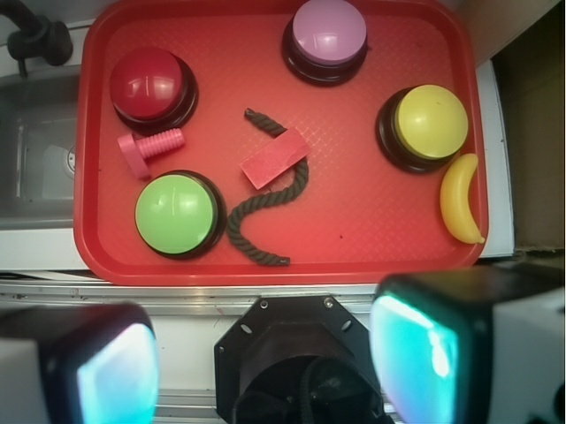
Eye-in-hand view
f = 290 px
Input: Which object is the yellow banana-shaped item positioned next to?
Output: It is next to the yellow push button with a black base.
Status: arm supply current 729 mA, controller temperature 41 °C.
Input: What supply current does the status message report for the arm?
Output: 729 mA
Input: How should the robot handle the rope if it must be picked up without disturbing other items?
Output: It should first clear away the block lying across the rope, then grip a free section and lift slowly.
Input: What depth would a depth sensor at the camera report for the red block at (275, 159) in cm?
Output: It's about 27.0 cm away.
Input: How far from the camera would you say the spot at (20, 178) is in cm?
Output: It's about 29.5 cm away.
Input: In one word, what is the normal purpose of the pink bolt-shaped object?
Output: Fastening
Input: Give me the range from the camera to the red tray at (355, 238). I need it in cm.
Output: Maybe 29.0 cm.
